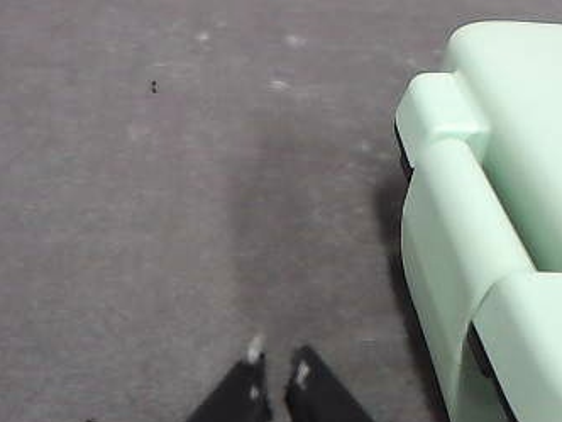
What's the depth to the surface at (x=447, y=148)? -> The depth is 27.6 cm.
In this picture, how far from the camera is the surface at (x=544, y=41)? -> Around 32.4 cm.
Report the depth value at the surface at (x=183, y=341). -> Looks like 28.6 cm.
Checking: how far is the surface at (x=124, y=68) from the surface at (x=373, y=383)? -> About 27.8 cm.
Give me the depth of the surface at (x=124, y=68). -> Roughly 47.2 cm from the viewpoint.
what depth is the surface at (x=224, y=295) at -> About 30.9 cm from the camera.
